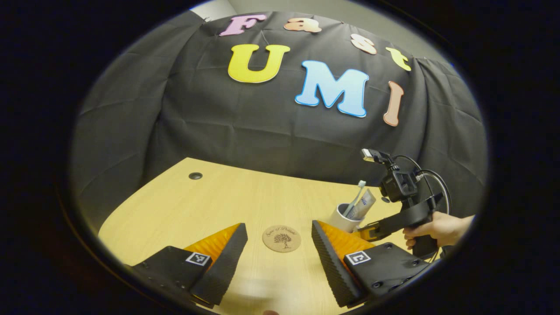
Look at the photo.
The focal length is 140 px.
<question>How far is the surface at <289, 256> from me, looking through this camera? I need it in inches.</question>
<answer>about 10.1 in</answer>
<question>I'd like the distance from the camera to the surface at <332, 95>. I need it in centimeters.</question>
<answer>about 68.5 cm</answer>
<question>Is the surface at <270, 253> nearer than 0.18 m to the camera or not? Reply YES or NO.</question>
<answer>NO</answer>
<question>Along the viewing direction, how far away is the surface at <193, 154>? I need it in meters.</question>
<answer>about 0.782 m</answer>
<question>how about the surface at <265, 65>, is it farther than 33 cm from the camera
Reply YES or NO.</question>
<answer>YES</answer>
